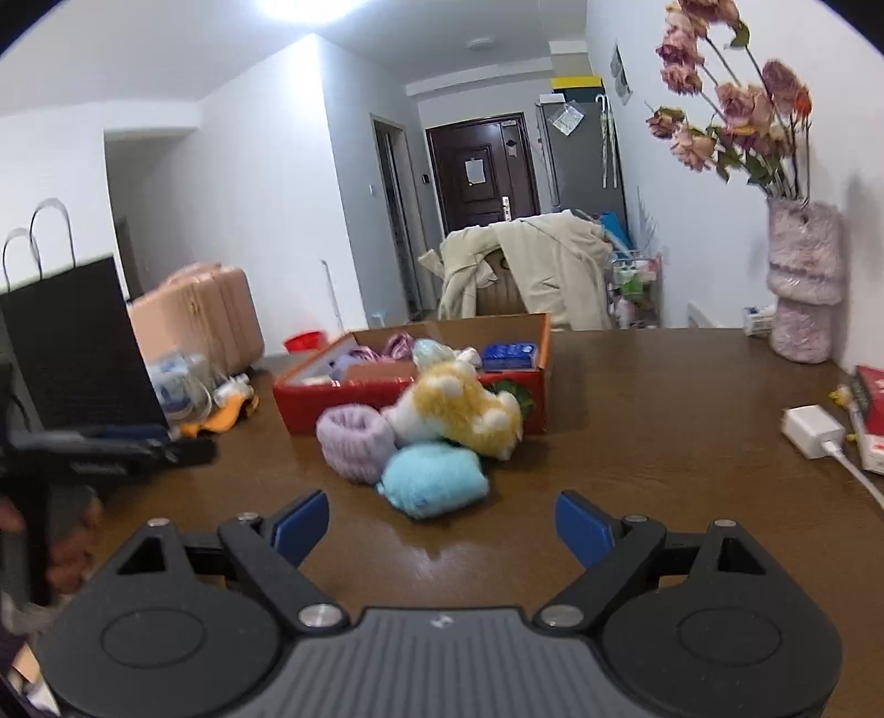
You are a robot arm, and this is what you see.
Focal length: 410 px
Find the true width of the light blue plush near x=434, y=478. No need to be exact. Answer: about 88 mm
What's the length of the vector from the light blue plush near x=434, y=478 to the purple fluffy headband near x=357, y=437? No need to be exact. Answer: about 91 mm
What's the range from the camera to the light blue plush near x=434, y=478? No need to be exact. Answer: about 322 mm
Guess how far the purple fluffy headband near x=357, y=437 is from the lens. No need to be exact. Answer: about 370 mm
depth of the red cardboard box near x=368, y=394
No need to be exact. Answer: about 443 mm
